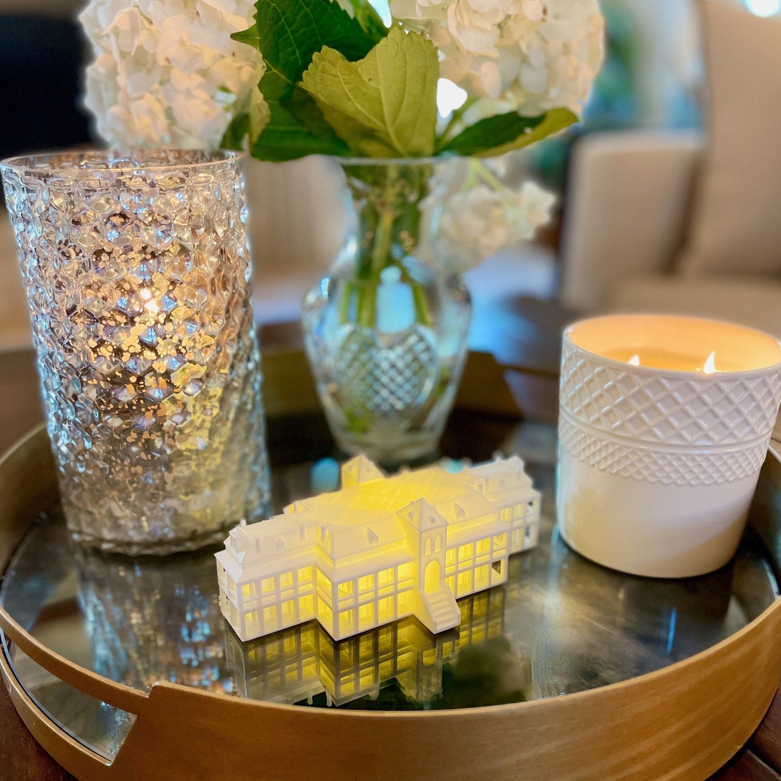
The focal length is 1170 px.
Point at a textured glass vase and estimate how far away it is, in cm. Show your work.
Location: (387, 320)
Endpoints: (387, 463), (390, 161)
Size in the image = sqrt((390 - 387)^2 + (463 - 161)^2) = 302 px
Physical size ≈ 18.3 cm
Distance = focal length * physical size / size in the image = 1170 * 18.3 / 302 = 70.9 cm
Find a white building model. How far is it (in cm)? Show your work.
Location: (379, 550)
Endpoints: (220, 592), (539, 505)
Size in the image = sqrt((539 - 220)^2 + (592 - 505)^2) = 331 px
Physical size ≈ 15.2 cm
Distance = focal length * physical size / size in the image = 1170 * 15.2 / 331 = 53.7 cm
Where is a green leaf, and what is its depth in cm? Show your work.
Location: (508, 132)
Endpoints: (440, 151), (577, 116)
Size in the image = sqrt((577 - 440)^2 + (151 - 116)^2) = 141 px
Physical size ≈ 7.7 cm
Distance = focal length * physical size / size in the image = 1170 * 7.7 / 141 = 63.9 cm
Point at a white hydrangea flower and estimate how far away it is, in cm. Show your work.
Location: (486, 222)
Endpoints: (431, 247), (551, 194)
Size in the image = sqrt((551 - 431)^2 + (247 - 194)^2) = 131 px
Physical size ≈ 7.9 cm
Distance = focal length * physical size / size in the image = 1170 * 7.9 / 131 = 70.6 cm
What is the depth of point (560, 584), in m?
0.582
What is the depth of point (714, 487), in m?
0.559
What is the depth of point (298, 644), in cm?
53.6
